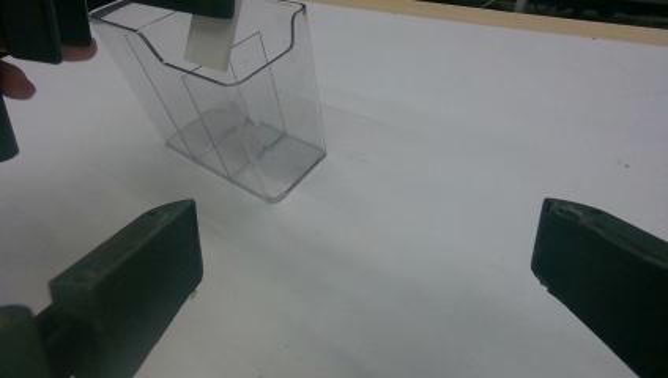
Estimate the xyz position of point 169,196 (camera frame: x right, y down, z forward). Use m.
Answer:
(-0.114, 0.005, 0.238)

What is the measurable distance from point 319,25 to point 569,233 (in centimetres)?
39.8

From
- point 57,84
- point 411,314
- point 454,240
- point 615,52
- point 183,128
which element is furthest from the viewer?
point 57,84

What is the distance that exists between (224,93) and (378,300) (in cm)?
12.4

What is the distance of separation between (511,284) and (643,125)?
0.538 feet

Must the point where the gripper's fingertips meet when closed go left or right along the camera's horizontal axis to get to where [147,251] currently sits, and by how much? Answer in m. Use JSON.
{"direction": "left", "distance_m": 0.046}

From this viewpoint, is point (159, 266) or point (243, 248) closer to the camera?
point (159, 266)

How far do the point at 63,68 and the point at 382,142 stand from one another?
1.365 ft

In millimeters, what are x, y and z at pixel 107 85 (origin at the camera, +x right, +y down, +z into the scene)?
(-244, -111, 368)

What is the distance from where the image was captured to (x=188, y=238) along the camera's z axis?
8.1cm

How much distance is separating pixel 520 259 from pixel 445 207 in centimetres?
4.8

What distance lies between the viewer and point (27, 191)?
261mm

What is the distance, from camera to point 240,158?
20.0 cm

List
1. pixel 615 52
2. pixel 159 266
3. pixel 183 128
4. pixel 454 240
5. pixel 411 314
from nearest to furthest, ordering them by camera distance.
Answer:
pixel 159 266 → pixel 411 314 → pixel 454 240 → pixel 183 128 → pixel 615 52

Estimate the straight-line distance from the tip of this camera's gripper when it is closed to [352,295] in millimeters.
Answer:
77

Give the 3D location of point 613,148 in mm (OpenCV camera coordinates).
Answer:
(181, -26, 219)

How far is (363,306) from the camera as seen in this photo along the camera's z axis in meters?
0.168

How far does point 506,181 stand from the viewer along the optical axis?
0.694 ft

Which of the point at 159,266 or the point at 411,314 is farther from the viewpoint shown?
the point at 411,314

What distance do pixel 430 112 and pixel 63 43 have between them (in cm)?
22.9

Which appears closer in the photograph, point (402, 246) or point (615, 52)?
point (402, 246)

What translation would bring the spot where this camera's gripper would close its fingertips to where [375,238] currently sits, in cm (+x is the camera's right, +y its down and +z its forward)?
(1.5, 2.2, 8.2)

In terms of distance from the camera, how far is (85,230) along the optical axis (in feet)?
0.739

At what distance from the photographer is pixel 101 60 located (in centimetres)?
41.6

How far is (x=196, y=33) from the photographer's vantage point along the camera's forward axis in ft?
0.548

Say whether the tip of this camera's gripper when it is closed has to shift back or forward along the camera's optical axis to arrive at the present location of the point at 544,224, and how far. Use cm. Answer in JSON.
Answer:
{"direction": "back", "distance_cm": 3.7}

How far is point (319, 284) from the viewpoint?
0.179 meters
